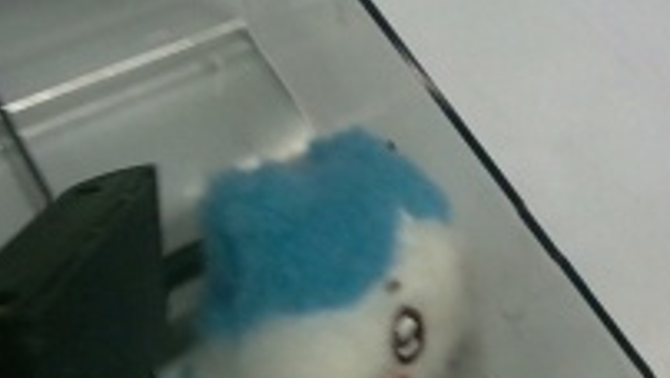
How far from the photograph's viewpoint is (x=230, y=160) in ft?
0.523

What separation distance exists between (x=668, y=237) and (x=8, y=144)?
154 millimetres

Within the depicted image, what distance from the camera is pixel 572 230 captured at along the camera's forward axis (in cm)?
17.1

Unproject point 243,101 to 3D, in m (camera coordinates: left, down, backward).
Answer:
(0.021, -0.020, -0.166)

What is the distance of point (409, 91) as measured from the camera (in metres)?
0.127

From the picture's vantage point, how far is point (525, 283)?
122 mm

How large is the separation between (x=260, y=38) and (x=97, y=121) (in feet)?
0.137

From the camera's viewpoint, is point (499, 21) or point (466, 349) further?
point (499, 21)

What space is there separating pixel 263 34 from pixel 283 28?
0.010m

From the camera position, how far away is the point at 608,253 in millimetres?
171

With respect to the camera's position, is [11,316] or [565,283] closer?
[11,316]

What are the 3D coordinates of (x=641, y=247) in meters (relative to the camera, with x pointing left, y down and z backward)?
(-0.075, 0.014, -0.174)

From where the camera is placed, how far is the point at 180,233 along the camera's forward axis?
0.149 m

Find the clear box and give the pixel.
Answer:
(522, 250)

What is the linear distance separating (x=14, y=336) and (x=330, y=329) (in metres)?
0.043

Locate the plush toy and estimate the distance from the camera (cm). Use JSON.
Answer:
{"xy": [330, 319], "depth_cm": 9.5}

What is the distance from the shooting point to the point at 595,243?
0.171 meters

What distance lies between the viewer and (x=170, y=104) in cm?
16.2

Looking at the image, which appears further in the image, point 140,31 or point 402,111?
point 140,31
